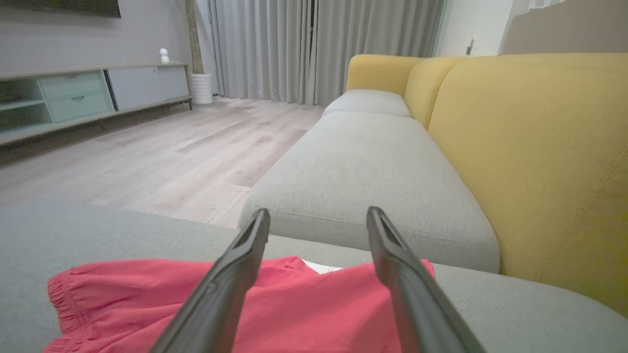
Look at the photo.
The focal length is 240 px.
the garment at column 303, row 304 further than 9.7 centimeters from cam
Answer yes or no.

yes

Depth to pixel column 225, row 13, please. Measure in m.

3.136

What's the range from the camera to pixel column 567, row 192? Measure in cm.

37.3

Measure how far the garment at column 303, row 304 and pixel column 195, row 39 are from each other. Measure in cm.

350.8

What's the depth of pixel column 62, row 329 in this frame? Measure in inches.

7.5

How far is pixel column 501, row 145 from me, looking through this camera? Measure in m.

0.578

